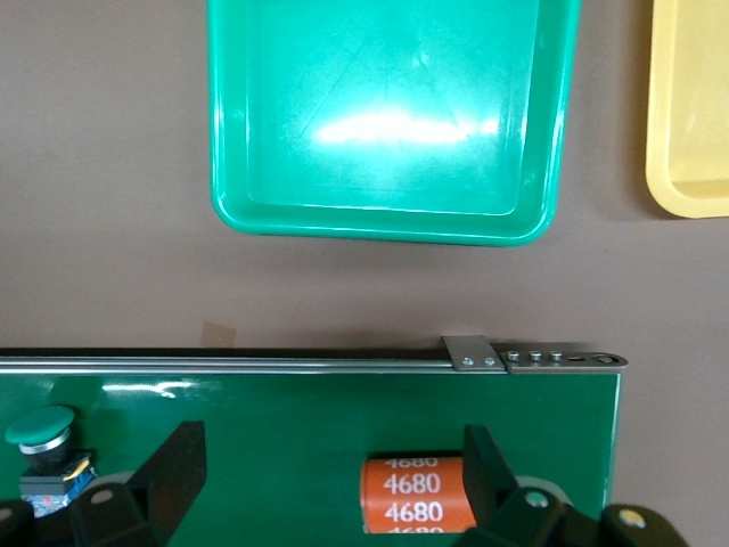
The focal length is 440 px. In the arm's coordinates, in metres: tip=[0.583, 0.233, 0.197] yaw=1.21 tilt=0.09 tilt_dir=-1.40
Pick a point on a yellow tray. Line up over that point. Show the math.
Yellow tray: pixel (687, 162)
Where the gripper would land: (371, 308)
Gap right in the picture: about 0.235 m
Gap up in the picture: about 0.112 m
Picture right, in the arm's axes = (cos(yaw), sin(yaw)) = (cos(1.21), sin(1.21)) = (0.353, 0.936)
Picture up, in the arm's axes = (-sin(yaw), cos(yaw)) = (-0.936, 0.353)
Move = gap right * picture right + gap up * picture up = 0.235 * (0.353, 0.936) + 0.112 * (-0.936, 0.353) = (-0.022, 0.259) m
Target = tip + move = (0.583, 0.233) + (-0.022, 0.259) = (0.561, 0.492) m
Distance to move = sqrt((-0.022)^2 + 0.259^2) = 0.260 m
Already lined up (within 0.02 m)? 0.260 >= 0.02, so no
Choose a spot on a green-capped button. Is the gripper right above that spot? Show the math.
Green-capped button: pixel (43, 424)
Where the gripper would land: (371, 308)
Gap right in the picture: about -0.231 m
Gap up in the picture: about -0.067 m
Picture right, in the arm's axes = (cos(yaw), sin(yaw)) = (cos(1.21), sin(1.21)) = (0.353, 0.936)
Picture up, in the arm's axes = (-sin(yaw), cos(yaw)) = (-0.936, 0.353)
Move = gap right * picture right + gap up * picture up = -0.231 * (0.353, 0.936) + (-0.067) * (-0.936, 0.353) = (-0.019, -0.240) m
Target = tip + move = (0.583, 0.233) + (-0.019, -0.240) = (0.564, -0.007) m
Distance to move = sqrt((-0.019)^2 + (-0.240)^2) = 0.241 m
Lined up (within 0.02 m)? 0.241 >= 0.02, so no
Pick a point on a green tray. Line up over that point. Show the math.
Green tray: pixel (403, 120)
Where the gripper would land: (371, 308)
Gap right in the picture: about 0.027 m
Gap up in the picture: about 0.147 m
Picture right, in the arm's axes = (cos(yaw), sin(yaw)) = (cos(1.21), sin(1.21)) = (0.353, 0.936)
Picture up, in the arm's axes = (-sin(yaw), cos(yaw)) = (-0.936, 0.353)
Move = gap right * picture right + gap up * picture up = 0.027 * (0.353, 0.936) + 0.147 * (-0.936, 0.353) = (-0.128, 0.077) m
Target = tip + move = (0.583, 0.233) + (-0.128, 0.077) = (0.455, 0.310) m
Distance to move = sqrt((-0.128)^2 + 0.077^2) = 0.149 m
Already lined up (within 0.02 m)? 0.149 >= 0.02, so no
